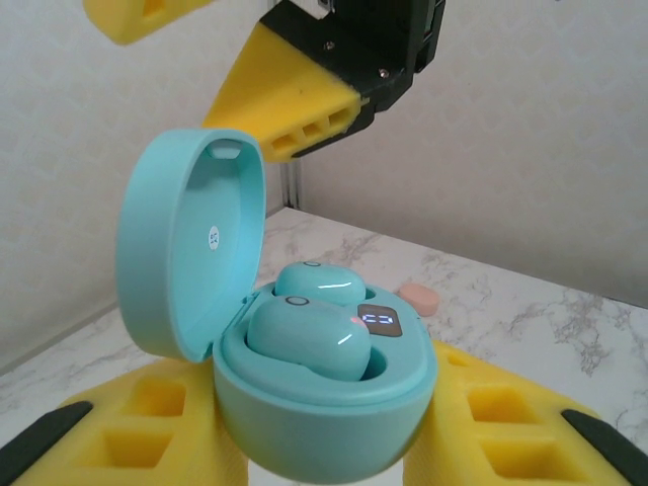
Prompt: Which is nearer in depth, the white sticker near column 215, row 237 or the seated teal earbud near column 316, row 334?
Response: The seated teal earbud.

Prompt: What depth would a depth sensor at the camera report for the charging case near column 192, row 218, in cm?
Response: About 7.2 cm.

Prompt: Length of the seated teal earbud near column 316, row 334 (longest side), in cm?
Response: About 2.0 cm.

